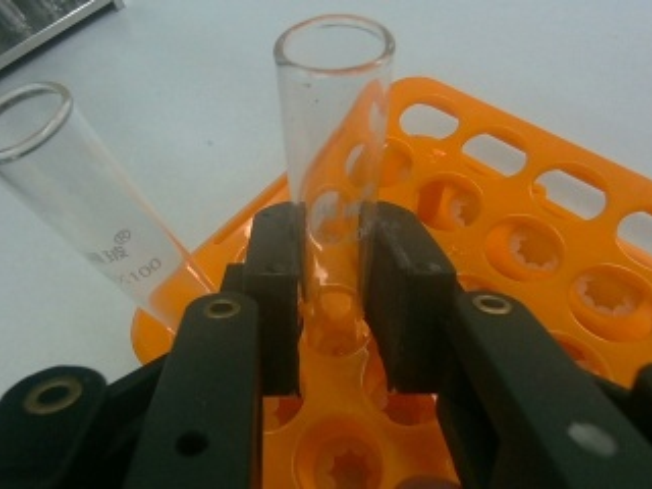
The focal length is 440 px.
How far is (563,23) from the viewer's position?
22.6 cm

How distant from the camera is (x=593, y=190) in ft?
0.576

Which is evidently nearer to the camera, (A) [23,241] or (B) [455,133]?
(B) [455,133]

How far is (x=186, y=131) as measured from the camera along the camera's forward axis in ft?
0.707

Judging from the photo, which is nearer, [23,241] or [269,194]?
[269,194]

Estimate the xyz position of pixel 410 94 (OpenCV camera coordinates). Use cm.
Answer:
(2.7, -4.8, 14.4)

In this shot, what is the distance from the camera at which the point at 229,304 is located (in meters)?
0.073

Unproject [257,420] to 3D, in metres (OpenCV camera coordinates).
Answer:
(-0.009, 0.022, 0.054)

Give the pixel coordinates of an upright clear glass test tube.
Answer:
(335,123)

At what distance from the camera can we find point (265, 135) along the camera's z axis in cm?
20.9

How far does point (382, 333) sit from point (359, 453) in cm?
2.9

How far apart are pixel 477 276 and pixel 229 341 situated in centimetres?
6.9

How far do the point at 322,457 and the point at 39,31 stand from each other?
28.9cm

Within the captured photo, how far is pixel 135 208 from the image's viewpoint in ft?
0.230

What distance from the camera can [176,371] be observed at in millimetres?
58

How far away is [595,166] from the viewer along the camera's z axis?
12.3 cm

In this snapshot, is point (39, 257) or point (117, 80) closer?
point (39, 257)

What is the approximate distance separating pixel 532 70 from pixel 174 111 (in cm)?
17.6
